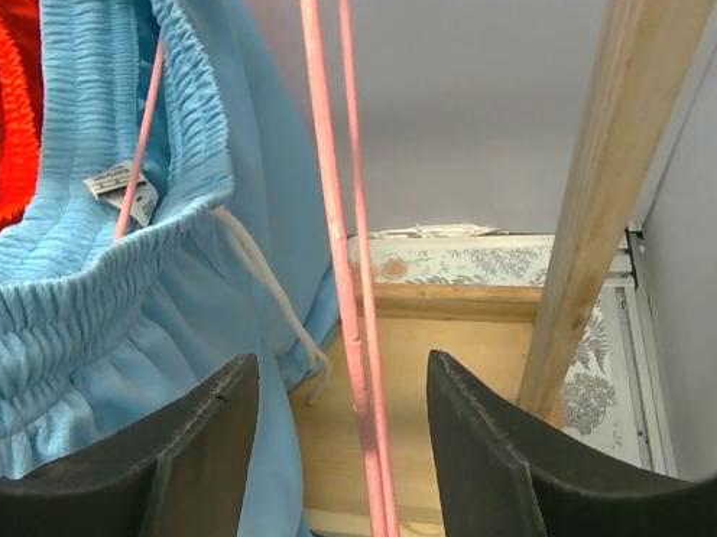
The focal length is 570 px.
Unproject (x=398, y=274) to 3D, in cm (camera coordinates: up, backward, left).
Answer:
(-0.8, -63.7, -4.4)

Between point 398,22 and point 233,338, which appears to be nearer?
point 233,338

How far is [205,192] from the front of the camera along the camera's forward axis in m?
0.265

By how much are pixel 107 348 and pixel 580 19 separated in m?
0.416

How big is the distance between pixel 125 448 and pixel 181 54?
24.2 cm

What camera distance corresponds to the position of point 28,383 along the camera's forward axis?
0.161 m

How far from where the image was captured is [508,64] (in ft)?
1.589

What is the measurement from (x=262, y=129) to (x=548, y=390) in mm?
267

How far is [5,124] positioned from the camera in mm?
324

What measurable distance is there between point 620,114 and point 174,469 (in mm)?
164

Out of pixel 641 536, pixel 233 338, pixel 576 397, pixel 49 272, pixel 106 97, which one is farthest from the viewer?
pixel 576 397

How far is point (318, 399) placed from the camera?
561 mm

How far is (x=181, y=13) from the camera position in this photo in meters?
0.264

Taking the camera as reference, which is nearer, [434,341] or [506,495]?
[506,495]

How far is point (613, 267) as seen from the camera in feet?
2.015

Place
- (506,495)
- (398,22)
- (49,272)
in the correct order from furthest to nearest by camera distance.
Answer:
(398,22) → (49,272) → (506,495)

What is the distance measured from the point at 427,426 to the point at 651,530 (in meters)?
0.503

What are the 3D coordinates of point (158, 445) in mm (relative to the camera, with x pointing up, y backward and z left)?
(-26, -83, 30)

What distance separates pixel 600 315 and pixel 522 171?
0.167 m

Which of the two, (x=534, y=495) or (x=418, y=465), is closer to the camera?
(x=534, y=495)

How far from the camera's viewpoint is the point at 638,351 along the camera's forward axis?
56.0 centimetres

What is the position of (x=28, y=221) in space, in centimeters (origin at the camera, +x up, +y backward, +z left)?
(2.1, -25.2, 14.9)

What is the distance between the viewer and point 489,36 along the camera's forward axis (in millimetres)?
464
